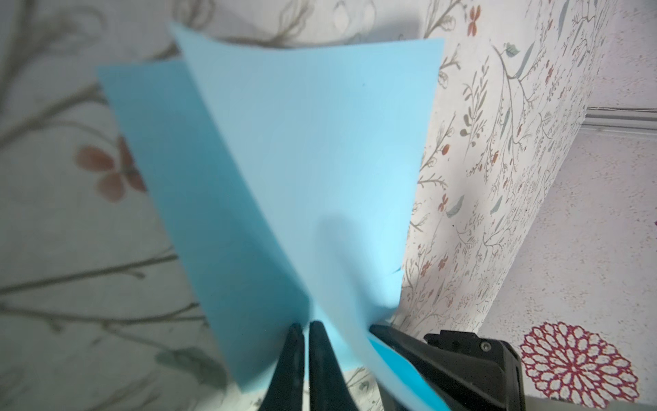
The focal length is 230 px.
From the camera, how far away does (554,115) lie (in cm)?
30.4

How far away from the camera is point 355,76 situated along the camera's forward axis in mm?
72

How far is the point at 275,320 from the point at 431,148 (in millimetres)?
108

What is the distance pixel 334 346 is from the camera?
0.119 meters

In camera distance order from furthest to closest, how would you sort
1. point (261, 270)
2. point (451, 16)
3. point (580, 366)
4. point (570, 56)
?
point (580, 366)
point (570, 56)
point (451, 16)
point (261, 270)

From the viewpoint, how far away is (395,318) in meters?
0.167

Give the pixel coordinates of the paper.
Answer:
[303,160]

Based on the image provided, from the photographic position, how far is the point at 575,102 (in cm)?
37.2

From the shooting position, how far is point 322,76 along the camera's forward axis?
0.065 m

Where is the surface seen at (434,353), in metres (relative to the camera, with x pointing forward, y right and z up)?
(0.133, 0.073, -0.081)

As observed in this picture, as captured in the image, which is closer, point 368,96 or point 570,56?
point 368,96

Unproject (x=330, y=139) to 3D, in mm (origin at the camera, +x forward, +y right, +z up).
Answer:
(75, 7, 19)

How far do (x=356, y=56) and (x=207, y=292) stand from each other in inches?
3.10

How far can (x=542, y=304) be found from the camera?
0.558m

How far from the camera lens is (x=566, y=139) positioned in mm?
455

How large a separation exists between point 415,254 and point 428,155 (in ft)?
0.209

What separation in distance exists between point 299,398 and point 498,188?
0.893ft

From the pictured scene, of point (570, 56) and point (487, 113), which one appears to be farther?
point (570, 56)
